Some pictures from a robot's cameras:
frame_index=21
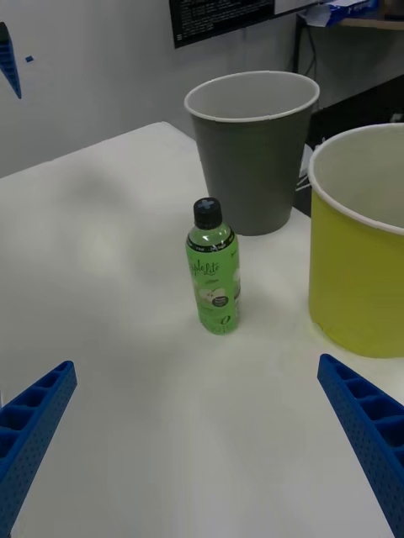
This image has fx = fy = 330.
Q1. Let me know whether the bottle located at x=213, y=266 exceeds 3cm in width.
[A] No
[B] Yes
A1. B

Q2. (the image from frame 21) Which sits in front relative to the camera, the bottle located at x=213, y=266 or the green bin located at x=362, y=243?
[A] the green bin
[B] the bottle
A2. A

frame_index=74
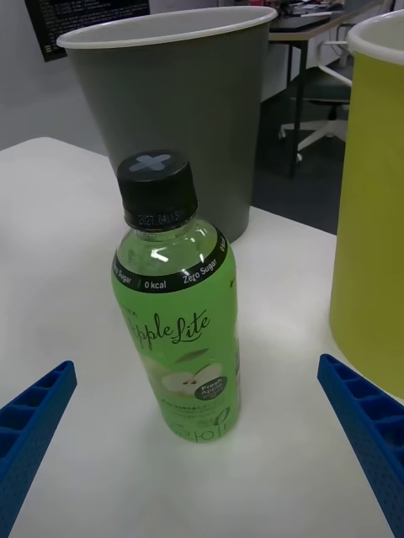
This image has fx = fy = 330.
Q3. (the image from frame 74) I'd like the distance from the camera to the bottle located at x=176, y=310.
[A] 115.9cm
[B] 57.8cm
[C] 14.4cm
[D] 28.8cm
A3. C

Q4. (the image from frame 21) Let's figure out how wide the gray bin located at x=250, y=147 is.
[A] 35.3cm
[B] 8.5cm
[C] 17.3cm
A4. C

